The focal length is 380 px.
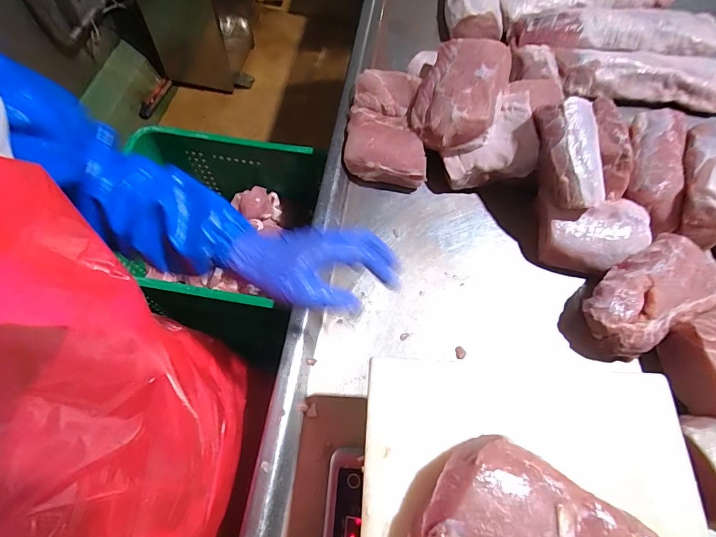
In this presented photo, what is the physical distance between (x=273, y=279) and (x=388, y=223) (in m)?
0.313

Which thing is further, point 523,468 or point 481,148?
point 481,148

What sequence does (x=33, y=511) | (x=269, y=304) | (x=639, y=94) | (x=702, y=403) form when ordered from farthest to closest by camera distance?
(x=639, y=94), (x=269, y=304), (x=702, y=403), (x=33, y=511)

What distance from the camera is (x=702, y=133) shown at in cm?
58.8

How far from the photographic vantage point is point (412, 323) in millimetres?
559

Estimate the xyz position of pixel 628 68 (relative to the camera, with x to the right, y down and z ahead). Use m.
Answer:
(0.486, -0.360, 0.691)

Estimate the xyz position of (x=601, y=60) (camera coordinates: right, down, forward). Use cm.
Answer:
(43.8, -37.6, 69.1)

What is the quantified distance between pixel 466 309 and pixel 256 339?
494 millimetres

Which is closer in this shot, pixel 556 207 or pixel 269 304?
pixel 556 207

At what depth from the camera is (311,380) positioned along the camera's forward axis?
52.6cm

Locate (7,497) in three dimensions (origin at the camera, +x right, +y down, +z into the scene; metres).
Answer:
(-0.139, 0.091, 0.152)

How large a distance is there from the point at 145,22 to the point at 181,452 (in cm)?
192.5

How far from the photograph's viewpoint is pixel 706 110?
0.716 metres

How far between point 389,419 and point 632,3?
3.146 feet

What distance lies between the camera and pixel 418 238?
62.1cm

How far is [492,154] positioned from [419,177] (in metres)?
0.117

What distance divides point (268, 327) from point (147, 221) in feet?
1.641

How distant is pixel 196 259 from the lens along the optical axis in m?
0.356

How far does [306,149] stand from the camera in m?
0.780

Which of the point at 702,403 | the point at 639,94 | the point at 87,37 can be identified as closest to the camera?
the point at 702,403

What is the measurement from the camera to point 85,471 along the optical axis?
0.186 metres

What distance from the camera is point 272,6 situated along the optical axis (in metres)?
2.112

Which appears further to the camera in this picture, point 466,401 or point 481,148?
point 481,148
